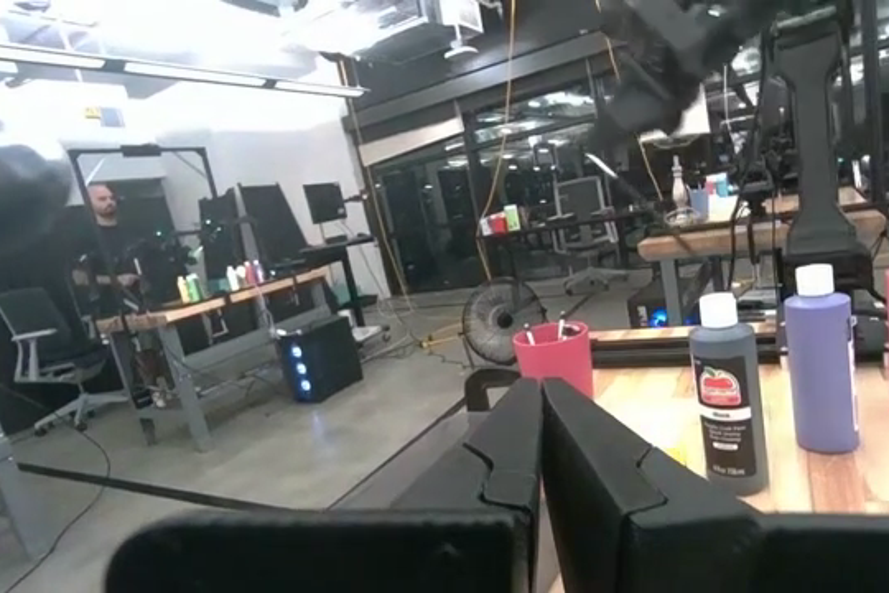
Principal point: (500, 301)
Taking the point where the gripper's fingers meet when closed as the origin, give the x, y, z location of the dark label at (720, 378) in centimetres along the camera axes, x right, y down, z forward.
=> (16.2, 4.0, 30.4)
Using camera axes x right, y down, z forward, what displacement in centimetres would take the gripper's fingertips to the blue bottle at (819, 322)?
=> (25.5, -0.2, 32.9)
